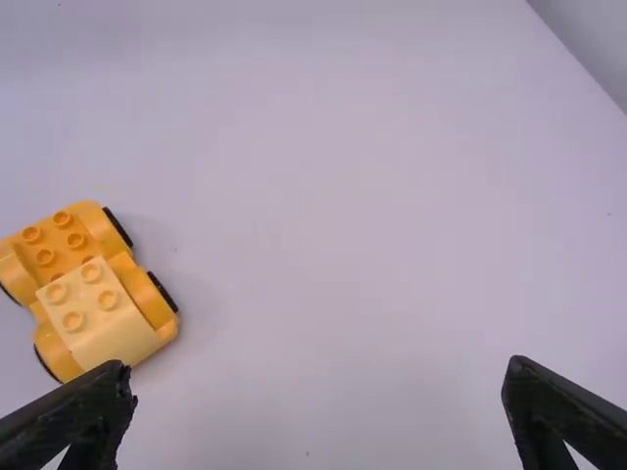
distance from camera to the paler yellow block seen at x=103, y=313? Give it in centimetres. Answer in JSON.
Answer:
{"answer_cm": 17.2}
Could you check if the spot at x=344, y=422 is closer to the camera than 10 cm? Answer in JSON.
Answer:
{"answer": false}
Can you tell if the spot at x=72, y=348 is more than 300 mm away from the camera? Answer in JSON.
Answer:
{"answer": false}
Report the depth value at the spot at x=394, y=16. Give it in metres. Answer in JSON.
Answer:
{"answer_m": 0.363}
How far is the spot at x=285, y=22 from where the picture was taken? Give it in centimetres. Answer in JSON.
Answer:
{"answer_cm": 33.8}
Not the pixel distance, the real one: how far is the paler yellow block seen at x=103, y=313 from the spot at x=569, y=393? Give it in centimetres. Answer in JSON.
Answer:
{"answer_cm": 17.5}
